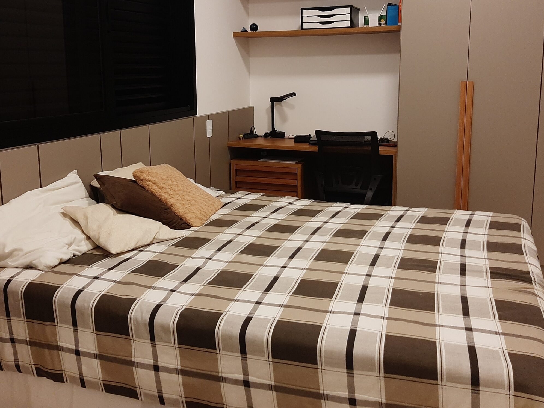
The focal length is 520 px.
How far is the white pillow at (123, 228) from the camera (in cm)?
238.4
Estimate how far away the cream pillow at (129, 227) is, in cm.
238.4
